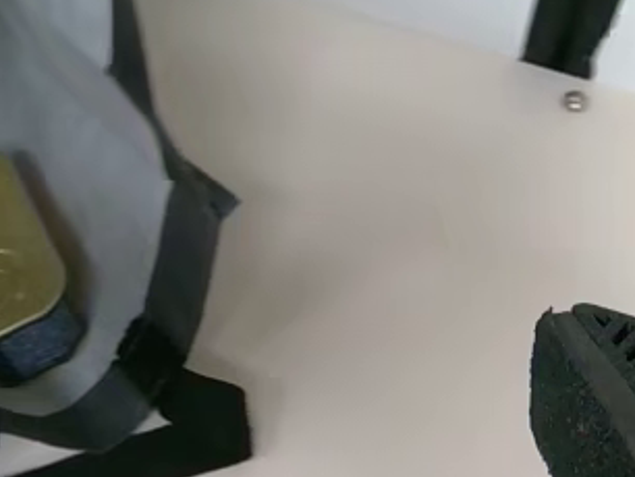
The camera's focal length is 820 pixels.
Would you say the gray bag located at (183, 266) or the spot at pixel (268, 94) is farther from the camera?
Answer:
I'd go with the spot at pixel (268, 94).
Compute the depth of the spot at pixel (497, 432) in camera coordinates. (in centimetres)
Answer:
The depth is 34.2 centimetres.
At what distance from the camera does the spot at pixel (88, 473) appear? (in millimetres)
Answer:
It's roughly 331 millimetres from the lens.
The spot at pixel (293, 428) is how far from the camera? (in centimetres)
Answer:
The spot at pixel (293, 428) sits about 34.4 centimetres away.
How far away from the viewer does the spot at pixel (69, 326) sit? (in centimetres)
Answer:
Close to 34.7 centimetres.
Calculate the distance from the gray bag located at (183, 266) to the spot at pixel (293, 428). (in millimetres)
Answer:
Roughly 84 millimetres.
